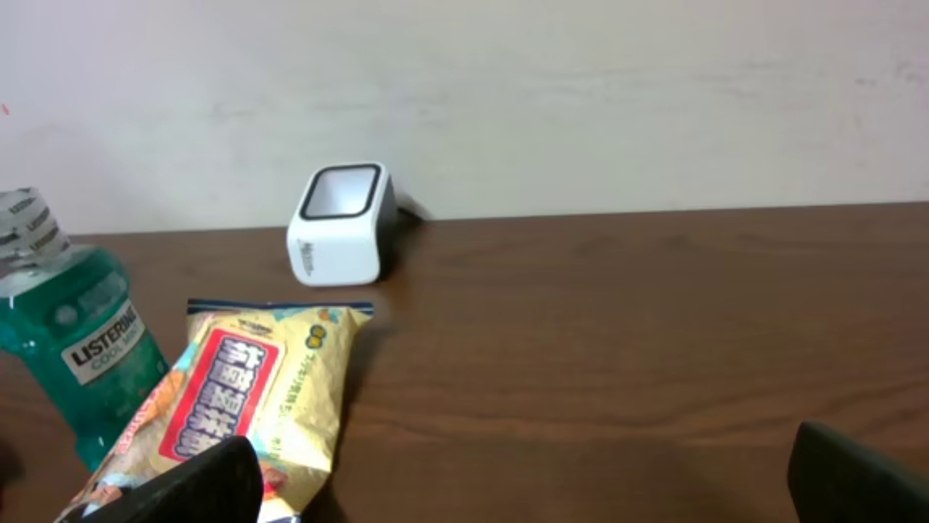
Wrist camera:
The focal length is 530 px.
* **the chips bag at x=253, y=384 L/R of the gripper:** left
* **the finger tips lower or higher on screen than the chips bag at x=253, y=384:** lower
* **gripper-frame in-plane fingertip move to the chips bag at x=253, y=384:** left: 163 mm / down: 119 mm
